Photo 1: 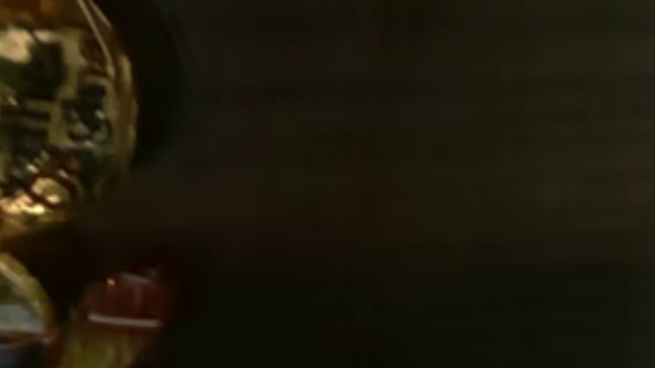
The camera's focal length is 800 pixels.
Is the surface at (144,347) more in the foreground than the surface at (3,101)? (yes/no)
no
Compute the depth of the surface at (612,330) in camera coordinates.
about 0.102 metres
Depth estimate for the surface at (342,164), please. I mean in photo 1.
about 0.087 metres
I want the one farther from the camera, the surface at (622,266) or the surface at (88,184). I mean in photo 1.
the surface at (622,266)
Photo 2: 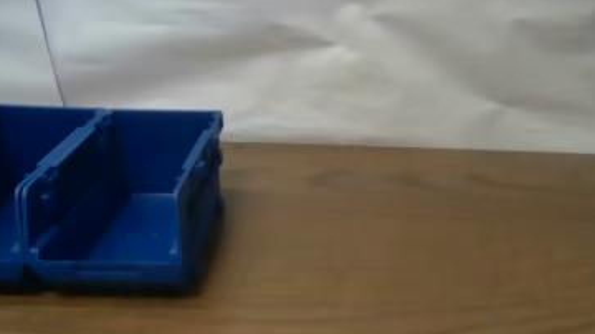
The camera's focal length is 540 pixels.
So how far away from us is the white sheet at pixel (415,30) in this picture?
about 0.551 metres
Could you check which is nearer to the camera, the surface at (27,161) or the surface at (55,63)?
the surface at (27,161)
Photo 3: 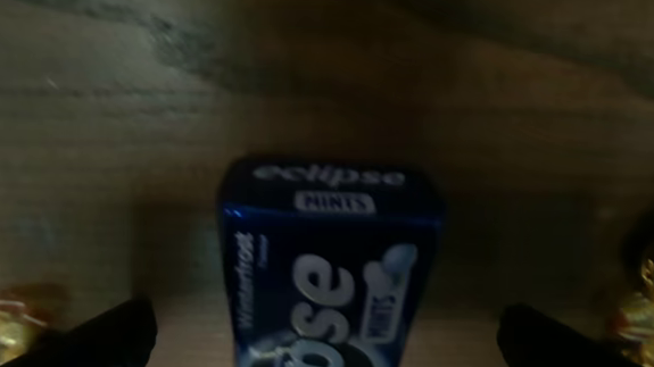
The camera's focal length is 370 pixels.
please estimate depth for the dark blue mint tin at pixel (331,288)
about 0.067 metres
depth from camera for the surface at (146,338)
about 0.093 metres
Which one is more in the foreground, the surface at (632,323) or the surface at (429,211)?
the surface at (429,211)
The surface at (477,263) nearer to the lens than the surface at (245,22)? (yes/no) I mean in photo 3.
no
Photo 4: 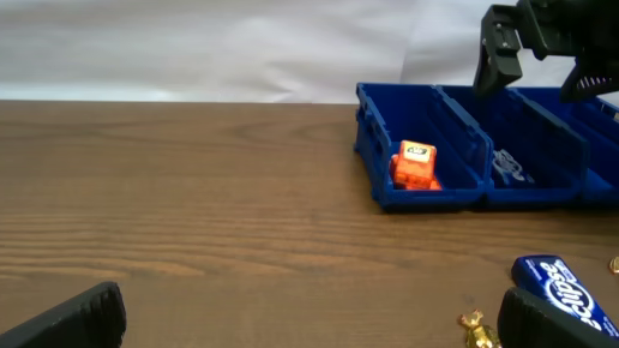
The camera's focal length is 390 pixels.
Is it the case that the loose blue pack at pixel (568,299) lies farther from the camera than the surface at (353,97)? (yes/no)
no
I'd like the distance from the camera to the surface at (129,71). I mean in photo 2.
about 0.594 metres
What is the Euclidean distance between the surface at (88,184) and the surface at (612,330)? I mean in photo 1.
about 0.065 metres
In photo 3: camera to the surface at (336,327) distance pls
about 0.070 metres
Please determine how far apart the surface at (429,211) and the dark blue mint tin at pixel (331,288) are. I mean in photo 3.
about 0.022 metres
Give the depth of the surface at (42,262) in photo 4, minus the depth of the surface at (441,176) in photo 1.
0.227 metres
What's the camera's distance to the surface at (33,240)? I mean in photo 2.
about 0.362 metres
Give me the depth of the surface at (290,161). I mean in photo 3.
about 0.080 metres
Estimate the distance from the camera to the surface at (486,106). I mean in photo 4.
about 0.501 metres
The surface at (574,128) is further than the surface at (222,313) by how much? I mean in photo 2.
about 0.222 metres
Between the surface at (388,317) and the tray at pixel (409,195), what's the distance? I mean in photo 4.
about 0.124 metres
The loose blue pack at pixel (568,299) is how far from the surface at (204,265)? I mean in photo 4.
about 0.280 metres
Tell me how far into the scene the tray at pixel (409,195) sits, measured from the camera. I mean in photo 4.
about 0.373 metres
